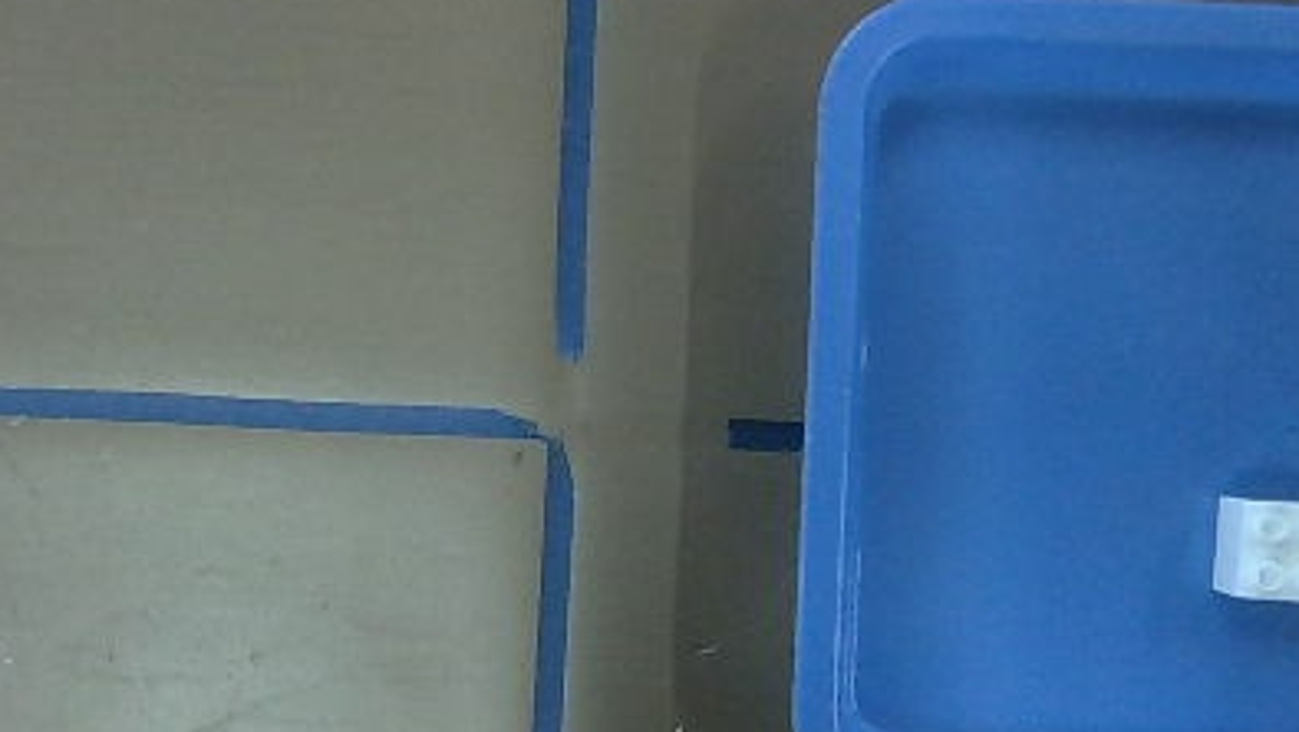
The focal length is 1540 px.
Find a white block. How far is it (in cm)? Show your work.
Location: (1277, 549)
Opposite edges: (1275, 597), (1281, 502)
Size in the image = √((1281 - 1275)² + (597 - 502)²) = 95 px
Actual size ≈ 3.1 cm
Distance = focal length × actual size / size in the image = 1540 × 3.1 / 95 = 50.3 cm
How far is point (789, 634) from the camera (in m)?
0.522
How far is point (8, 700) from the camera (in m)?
0.528
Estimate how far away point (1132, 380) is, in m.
0.512
